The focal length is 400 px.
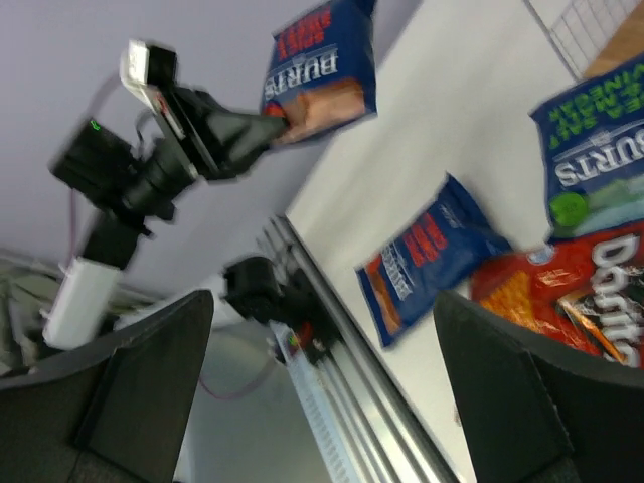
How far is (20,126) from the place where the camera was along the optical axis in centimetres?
65.8

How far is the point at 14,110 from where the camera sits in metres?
0.65

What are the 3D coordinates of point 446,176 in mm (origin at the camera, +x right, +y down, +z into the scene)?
(148, -85, 483)

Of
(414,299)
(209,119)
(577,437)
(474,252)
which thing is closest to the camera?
(577,437)

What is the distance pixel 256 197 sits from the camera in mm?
861

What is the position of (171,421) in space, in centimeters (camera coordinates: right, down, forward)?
(-4.4, 5.0, 11.0)

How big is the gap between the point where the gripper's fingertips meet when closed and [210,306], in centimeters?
4.3

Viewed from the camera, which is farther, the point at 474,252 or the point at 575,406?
the point at 474,252

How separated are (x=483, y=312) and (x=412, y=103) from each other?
597 millimetres

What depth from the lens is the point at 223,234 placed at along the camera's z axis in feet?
2.88

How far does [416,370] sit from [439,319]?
329 mm

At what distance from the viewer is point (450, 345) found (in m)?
0.13

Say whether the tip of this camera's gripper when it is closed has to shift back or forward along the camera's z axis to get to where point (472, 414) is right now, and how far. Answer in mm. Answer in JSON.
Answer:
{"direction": "back", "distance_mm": 37}

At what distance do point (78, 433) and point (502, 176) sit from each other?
47.2 cm

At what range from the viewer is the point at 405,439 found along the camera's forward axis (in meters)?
0.43

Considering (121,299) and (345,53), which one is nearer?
(345,53)

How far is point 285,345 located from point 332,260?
0.17m

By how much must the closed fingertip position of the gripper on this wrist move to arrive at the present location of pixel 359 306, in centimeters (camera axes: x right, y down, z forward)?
(5.0, 6.7, 41.4)

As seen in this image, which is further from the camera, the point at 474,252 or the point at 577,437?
the point at 474,252

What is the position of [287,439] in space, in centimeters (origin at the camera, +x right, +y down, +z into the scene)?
(-5.7, 28.5, 57.8)

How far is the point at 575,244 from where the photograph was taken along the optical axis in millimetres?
330

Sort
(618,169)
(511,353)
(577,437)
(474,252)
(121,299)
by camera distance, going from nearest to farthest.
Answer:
(577,437) < (511,353) < (618,169) < (474,252) < (121,299)

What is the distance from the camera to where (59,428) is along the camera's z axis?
6.5 cm

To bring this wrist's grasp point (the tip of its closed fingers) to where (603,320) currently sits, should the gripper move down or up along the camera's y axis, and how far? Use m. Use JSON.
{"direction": "down", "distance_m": 0.034}

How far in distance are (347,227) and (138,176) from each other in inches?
13.51

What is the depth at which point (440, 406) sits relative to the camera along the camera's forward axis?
40.8cm

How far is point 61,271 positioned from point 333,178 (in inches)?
23.00
